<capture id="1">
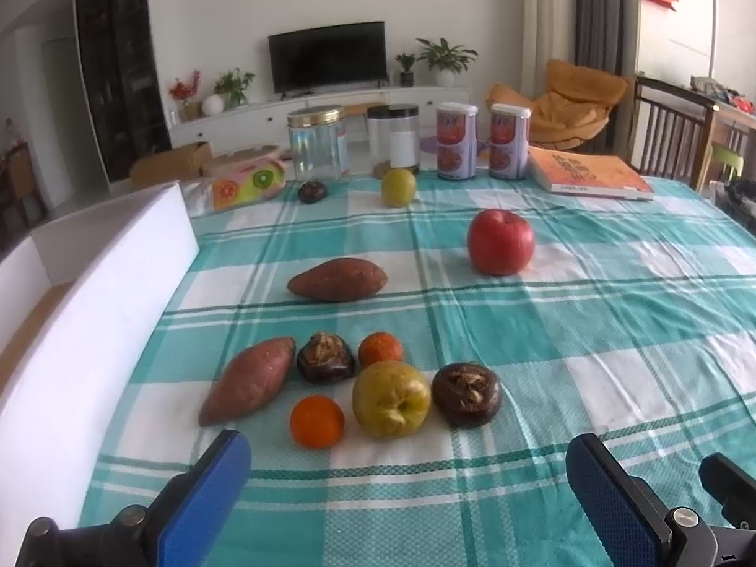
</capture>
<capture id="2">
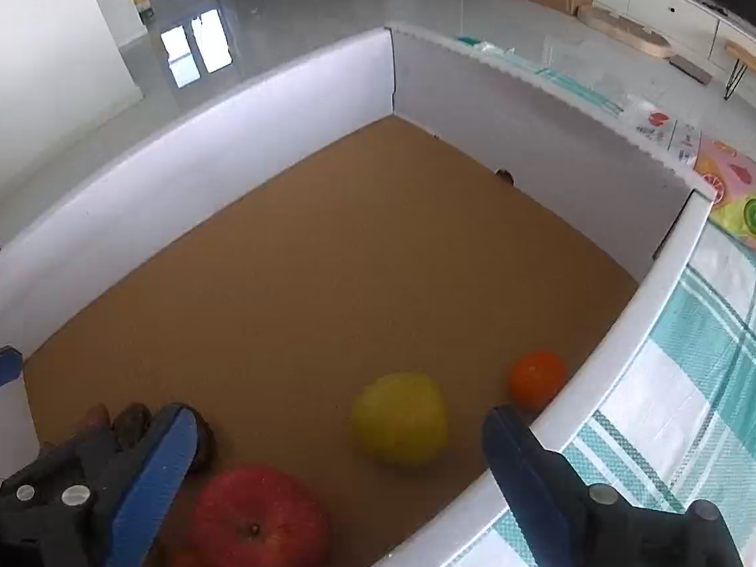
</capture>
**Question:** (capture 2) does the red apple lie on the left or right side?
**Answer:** left

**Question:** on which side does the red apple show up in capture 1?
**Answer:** right

